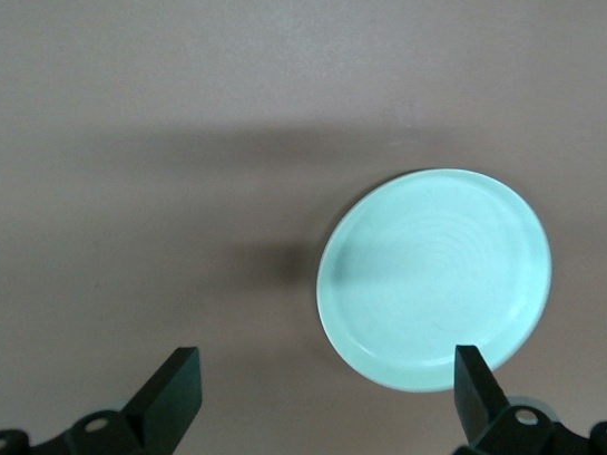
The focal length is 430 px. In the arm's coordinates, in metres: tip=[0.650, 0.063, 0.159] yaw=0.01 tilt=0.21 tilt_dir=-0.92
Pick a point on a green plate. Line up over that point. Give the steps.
Green plate: at (434, 279)
Spot straight below the gripper: (311, 219)
Gap right in the picture ≈ 0.096 m
Gap up in the picture ≈ -0.057 m
Picture right, in the arm's axes = (cos(yaw), sin(yaw)) = (cos(0.01), sin(0.01)) = (1.000, 0.010)
Picture up, in the arm's axes = (-sin(yaw), cos(yaw)) = (-0.010, 1.000)
Move = gap right * picture right + gap up * picture up = 0.096 * (1.000, 0.010) + (-0.057) * (-0.010, 1.000) = (0.097, -0.056) m
Goal = tip + move = (0.650, 0.063) + (0.097, -0.056) = (0.747, 0.007) m
Length of the move = sqrt(0.097^2 + (-0.056)^2) = 0.112 m
Lined up before the move (within 0.02 m)? 0.112 >= 0.02, so no
